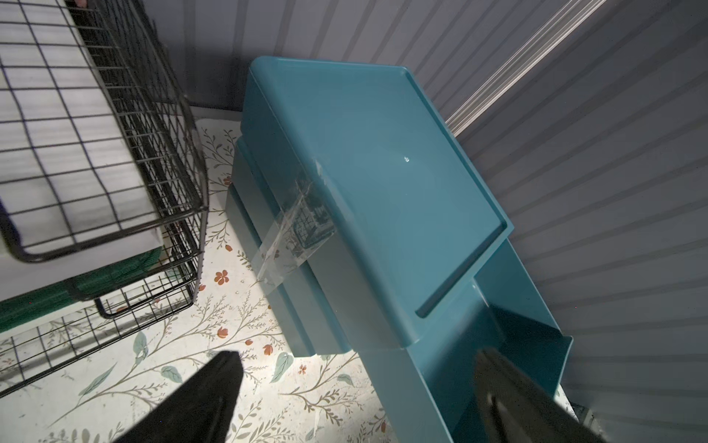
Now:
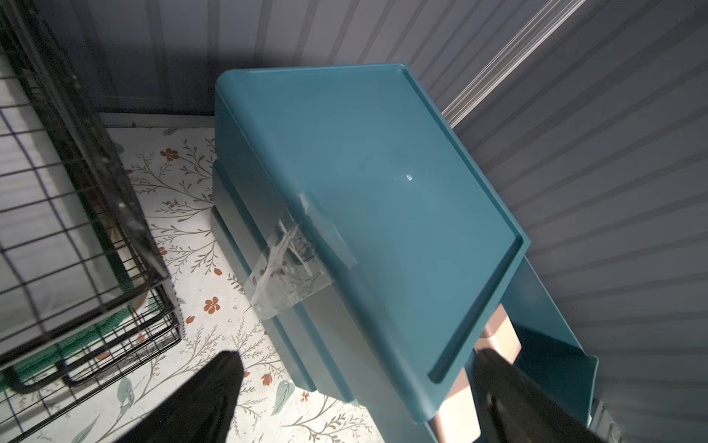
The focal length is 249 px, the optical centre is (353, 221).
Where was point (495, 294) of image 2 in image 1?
[478, 262]
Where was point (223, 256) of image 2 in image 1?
[234, 234]
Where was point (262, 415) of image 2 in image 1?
[262, 382]
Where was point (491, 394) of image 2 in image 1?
on the gripper
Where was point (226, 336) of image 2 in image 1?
[233, 306]
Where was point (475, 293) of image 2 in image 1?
[460, 259]
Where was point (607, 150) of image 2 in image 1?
[597, 163]
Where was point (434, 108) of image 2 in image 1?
[431, 106]
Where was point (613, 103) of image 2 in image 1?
[603, 119]
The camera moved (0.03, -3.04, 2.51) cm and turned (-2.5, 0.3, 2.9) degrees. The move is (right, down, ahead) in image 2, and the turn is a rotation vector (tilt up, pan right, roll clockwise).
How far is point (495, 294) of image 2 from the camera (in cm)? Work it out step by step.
Match in image 1: (478, 262)
Lens distortion: small
With the camera's turn undone = (478, 262) rotated by (2.5, -0.3, -2.9) degrees = (477, 245)
Disparity in y = 245 - 294 = -49 px
Pixels from centre = 245 - 221 = 24 px
Depth = (focal length * move down - pixels from centre * move ahead) / disparity = (249 * (-3.04) - 24 * 2.51) / (-49) = (-756.96 - 60.24) / (-49) = -817.2 / (-49) = 16.7 cm
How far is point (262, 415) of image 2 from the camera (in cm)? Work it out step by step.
Match in image 1: (262, 382)
Lens distortion: small, but non-square pixels can throw off triangulation
Depth by eye ≈ 26.4 cm
